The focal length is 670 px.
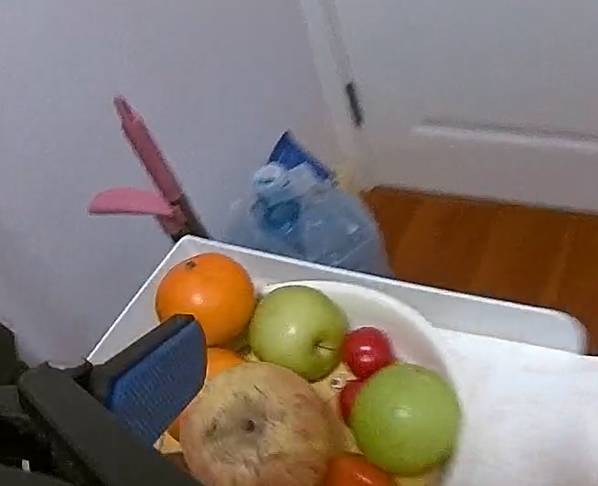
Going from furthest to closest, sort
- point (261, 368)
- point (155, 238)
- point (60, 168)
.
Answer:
point (155, 238), point (60, 168), point (261, 368)

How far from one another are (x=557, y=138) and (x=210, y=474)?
122.3cm

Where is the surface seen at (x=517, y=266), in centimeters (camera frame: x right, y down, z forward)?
(46.5, 5.6, 141.2)

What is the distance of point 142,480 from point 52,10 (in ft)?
3.12

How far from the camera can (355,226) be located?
106.5 cm

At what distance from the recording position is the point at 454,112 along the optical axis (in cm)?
142.0

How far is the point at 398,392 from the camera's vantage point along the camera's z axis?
0.32m

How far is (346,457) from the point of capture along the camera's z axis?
0.34m

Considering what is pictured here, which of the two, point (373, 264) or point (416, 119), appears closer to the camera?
point (373, 264)

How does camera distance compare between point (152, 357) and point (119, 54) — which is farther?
point (119, 54)

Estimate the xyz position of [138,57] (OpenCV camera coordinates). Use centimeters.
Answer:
(-26.4, -29.0, 105.3)

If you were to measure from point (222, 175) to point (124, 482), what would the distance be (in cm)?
124.1

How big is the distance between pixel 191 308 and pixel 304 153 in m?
1.10

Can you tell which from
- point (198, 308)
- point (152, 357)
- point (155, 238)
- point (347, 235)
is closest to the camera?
point (152, 357)

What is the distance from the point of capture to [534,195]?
58.37 inches

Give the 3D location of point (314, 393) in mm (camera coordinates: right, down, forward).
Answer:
(6, 73, 327)

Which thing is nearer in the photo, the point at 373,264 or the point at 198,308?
the point at 198,308

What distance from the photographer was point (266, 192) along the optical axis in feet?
3.40

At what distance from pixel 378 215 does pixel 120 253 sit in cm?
73.6

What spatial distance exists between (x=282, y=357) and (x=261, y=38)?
3.361 feet

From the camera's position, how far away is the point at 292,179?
3.487ft

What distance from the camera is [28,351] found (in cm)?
96.4

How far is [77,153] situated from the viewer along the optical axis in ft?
3.24
